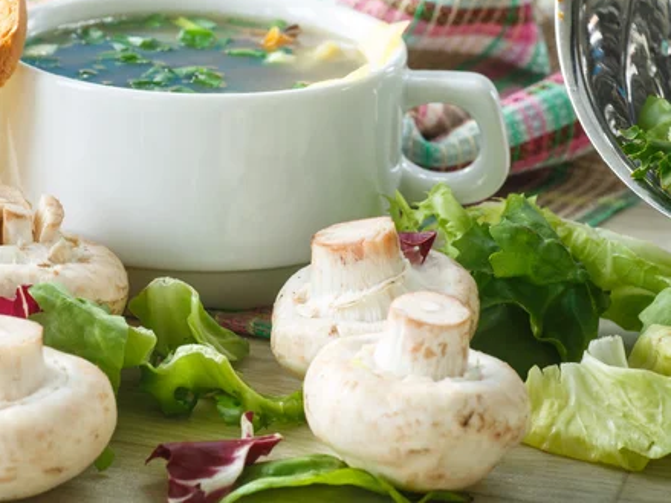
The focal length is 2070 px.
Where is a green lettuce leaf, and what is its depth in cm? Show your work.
Position in the image: (514, 277)
Opposite edges: (433, 188), (583, 350)
Span in the image = sqrt((583 - 433)^2 + (350 - 188)^2) = 221 px
Physical span: about 5.3 cm
Depth = focal length * physical span / span in the image = 2070 * 5.3 / 221 = 49.6 cm
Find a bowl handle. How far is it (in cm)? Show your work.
Position in the image: (488, 139)
Opposite edges: (451, 72), (470, 202)
Span in the image = sqrt((470 - 451)^2 + (202 - 72)^2) = 131 px
Physical span: about 3.5 cm
Depth = focal length * physical span / span in the image = 2070 * 3.5 / 131 = 55.3 cm
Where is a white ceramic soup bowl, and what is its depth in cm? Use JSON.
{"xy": [222, 149], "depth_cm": 50.9}
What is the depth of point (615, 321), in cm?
51.7
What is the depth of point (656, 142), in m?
0.513
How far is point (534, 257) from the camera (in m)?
0.499
